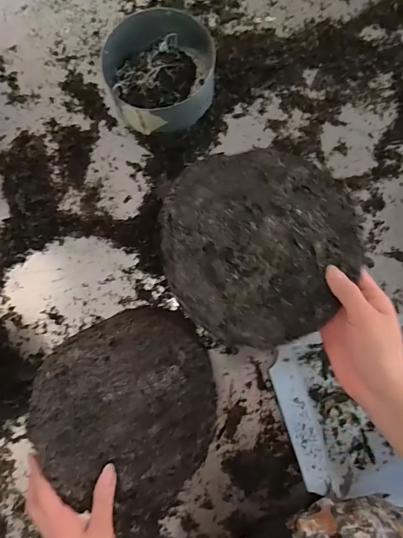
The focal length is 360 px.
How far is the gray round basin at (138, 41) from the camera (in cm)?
64.0
